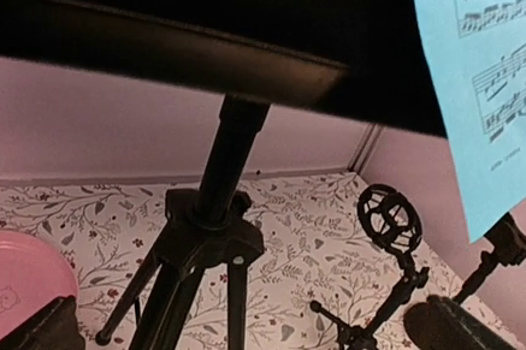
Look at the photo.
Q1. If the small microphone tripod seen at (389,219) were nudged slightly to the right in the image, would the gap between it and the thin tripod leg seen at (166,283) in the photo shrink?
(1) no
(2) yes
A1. (1)

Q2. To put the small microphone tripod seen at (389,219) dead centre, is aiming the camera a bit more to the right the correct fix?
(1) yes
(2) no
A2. (1)

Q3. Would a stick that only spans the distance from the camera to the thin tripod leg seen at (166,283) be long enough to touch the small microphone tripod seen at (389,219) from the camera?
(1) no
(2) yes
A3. (1)

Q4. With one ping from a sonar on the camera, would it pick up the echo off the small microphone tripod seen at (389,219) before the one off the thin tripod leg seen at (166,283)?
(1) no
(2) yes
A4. (1)

